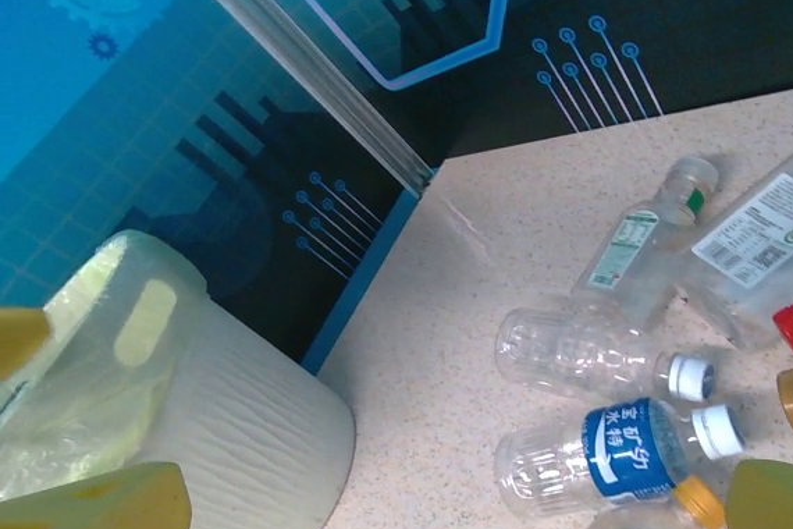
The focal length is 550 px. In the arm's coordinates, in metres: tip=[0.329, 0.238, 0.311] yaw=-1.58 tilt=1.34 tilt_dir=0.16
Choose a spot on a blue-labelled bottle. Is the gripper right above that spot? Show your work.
Blue-labelled bottle: at (629, 451)
Spot straight below the gripper: below the picture
Gap right in the picture ≈ -0.040 m
Gap up in the picture ≈ 0.131 m
Picture right, in the arm's axes = (cos(yaw), sin(yaw)) = (cos(-1.58), sin(-1.58)) = (-0.009, -1.000)
Picture up, in the arm's axes = (-sin(yaw), cos(yaw)) = (1.000, -0.009)
Move = gap right × picture right + gap up × picture up = -0.040 × (-0.009, -1.000) + 0.131 × (1.000, -0.009) = (0.131, 0.039) m
Target = tip + move = (0.329, 0.238) + (0.131, 0.039) = (0.460, 0.277) m
Length of the move = √(0.131² + 0.039²) = 0.137 m
Lined up (within 0.02 m)? 0.137 ≥ 0.02, so no
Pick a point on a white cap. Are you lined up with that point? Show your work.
White cap: at (718, 437)
Spot straight below the gripper: below the picture
Gap right in the picture ≈ 0.009 m
Gap up in the picture ≈ 0.130 m
Picture right, in the arm's axes = (cos(yaw), sin(yaw)) = (cos(-1.58), sin(-1.58)) = (-0.009, -1.000)
Picture up, in the arm's axes = (-sin(yaw), cos(yaw)) = (1.000, -0.009)
Move = gap right × picture right + gap up × picture up = 0.009 × (-0.009, -1.000) + 0.130 × (1.000, -0.009) = (0.130, -0.010) m
Target = tip + move = (0.329, 0.238) + (0.130, -0.010) = (0.459, 0.228) m
Length of the move = √(0.130² + (-0.010)²) = 0.130 m
Lined up (within 0.02 m)? 0.130 ≥ 0.02, so no
